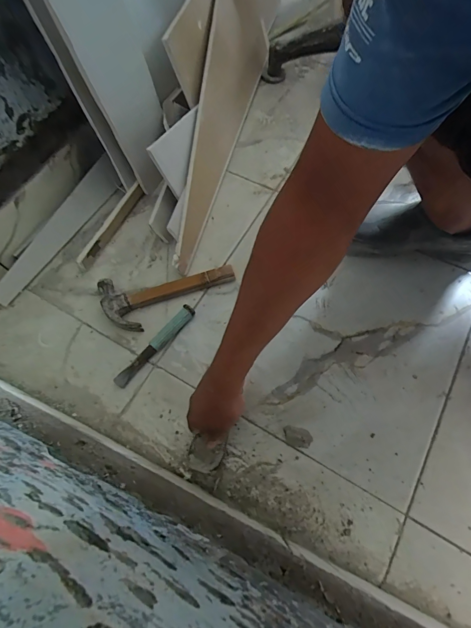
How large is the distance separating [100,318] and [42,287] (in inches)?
5.29

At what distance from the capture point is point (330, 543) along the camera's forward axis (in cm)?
43.3

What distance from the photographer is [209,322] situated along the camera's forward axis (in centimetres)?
56.1

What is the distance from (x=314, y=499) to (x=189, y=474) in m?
0.171

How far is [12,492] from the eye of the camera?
0.585 ft

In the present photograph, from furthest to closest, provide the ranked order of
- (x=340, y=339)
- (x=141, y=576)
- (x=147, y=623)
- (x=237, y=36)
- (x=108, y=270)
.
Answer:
(x=237, y=36) > (x=108, y=270) > (x=340, y=339) > (x=141, y=576) > (x=147, y=623)

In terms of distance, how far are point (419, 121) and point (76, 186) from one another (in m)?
0.604

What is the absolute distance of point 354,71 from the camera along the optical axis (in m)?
0.227

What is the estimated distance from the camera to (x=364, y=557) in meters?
0.426

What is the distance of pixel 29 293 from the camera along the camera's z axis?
0.601 m

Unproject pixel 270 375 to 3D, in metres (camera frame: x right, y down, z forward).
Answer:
(0.053, 0.093, 0.520)

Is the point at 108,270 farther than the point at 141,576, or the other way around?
the point at 108,270

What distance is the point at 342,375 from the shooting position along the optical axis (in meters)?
0.518

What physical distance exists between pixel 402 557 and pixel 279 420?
0.220 metres

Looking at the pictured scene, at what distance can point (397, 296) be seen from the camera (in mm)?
564

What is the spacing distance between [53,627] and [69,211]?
0.648 meters

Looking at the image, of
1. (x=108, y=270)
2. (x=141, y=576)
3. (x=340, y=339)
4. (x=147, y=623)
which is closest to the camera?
(x=147, y=623)

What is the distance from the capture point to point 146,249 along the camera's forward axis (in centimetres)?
62.4

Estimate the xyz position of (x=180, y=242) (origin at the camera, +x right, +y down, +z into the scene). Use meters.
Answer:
(-0.093, -0.121, 0.580)

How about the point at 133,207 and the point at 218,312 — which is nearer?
the point at 218,312

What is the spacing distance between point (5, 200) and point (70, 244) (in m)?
0.117

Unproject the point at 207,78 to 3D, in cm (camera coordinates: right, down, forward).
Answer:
(-4.8, -40.6, 58.9)

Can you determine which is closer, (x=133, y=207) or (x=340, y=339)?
(x=340, y=339)
